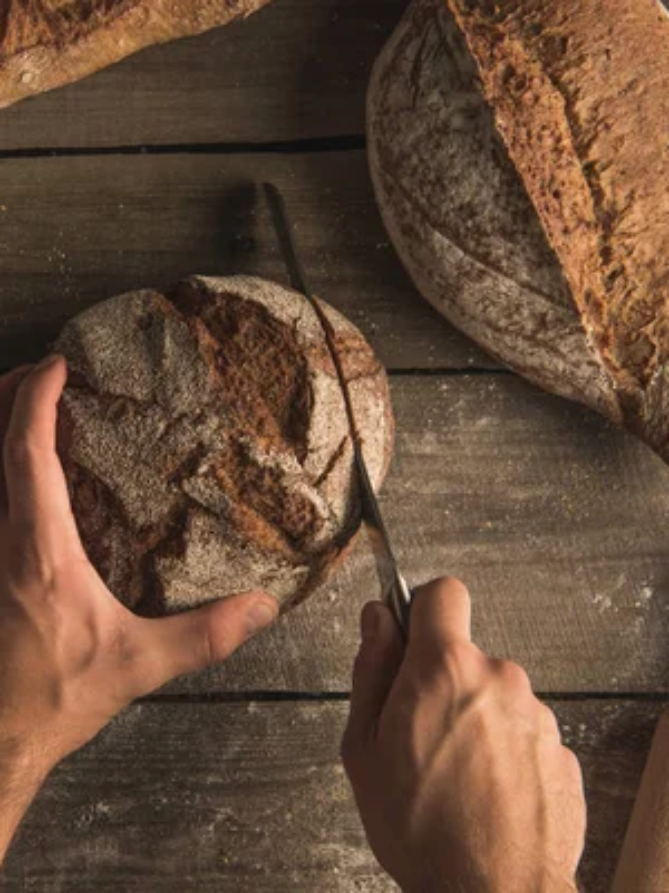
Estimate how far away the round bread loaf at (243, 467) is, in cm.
78.9
